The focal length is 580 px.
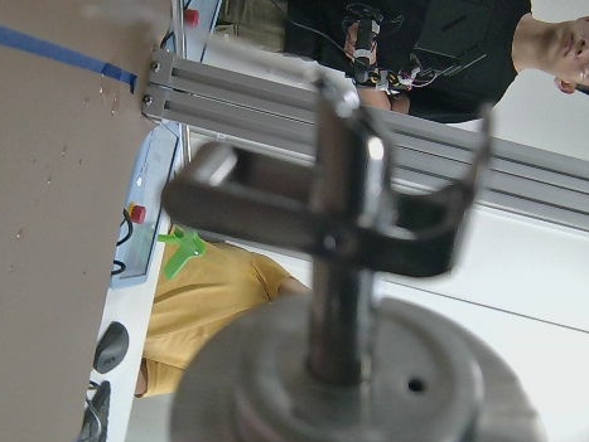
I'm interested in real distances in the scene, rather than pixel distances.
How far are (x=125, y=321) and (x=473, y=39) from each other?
0.882 meters

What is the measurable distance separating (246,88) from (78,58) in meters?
0.179

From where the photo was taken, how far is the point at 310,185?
0.161 m

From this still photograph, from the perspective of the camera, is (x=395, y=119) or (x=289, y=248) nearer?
(x=289, y=248)

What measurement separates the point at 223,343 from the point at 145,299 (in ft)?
3.709

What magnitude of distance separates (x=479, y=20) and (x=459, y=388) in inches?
44.66

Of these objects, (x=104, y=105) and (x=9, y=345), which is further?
(x=104, y=105)

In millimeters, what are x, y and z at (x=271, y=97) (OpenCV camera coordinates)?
(-22, -119, 561)

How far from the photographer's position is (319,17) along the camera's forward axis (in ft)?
4.943

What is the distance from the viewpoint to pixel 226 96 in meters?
0.563

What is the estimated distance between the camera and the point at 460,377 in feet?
0.545

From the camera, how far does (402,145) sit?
56.4cm

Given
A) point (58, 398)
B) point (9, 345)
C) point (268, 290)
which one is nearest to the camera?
point (9, 345)

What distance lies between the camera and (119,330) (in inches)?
40.93

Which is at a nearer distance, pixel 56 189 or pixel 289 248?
pixel 289 248

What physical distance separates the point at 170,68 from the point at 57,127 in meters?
0.176

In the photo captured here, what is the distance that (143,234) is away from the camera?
3.285ft

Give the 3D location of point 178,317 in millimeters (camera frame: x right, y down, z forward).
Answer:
(-313, 262, 1558)

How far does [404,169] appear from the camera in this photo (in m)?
0.568

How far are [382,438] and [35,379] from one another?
426 millimetres

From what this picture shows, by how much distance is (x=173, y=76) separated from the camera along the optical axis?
56.4 cm

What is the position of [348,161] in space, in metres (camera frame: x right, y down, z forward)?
(0.013, -0.014, 0.138)

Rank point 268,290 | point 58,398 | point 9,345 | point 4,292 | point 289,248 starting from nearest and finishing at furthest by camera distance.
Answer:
point 289,248 → point 4,292 → point 9,345 → point 58,398 → point 268,290
